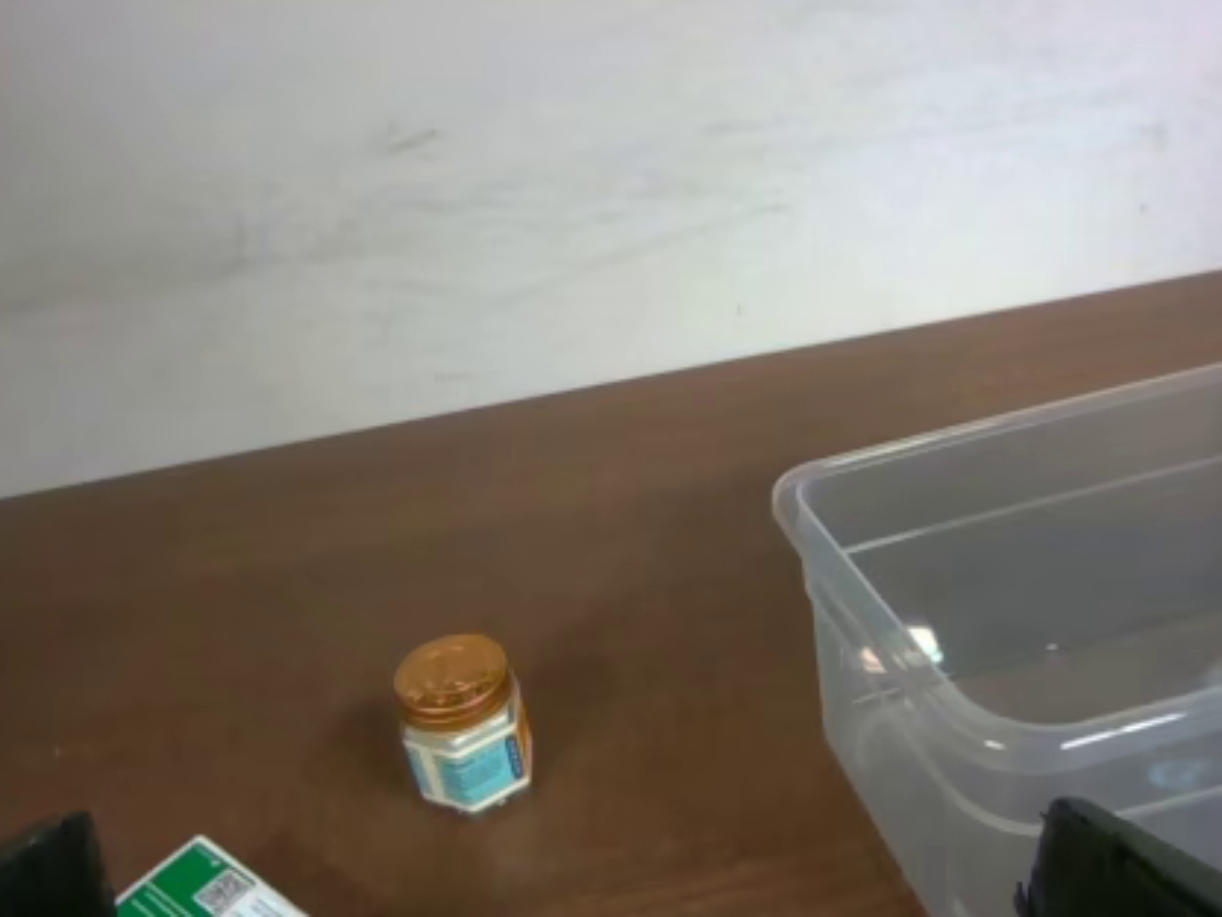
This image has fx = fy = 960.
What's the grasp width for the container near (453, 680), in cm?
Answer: 4.0cm
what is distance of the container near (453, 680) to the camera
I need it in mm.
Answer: 315mm
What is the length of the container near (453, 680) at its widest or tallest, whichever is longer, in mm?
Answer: 61mm
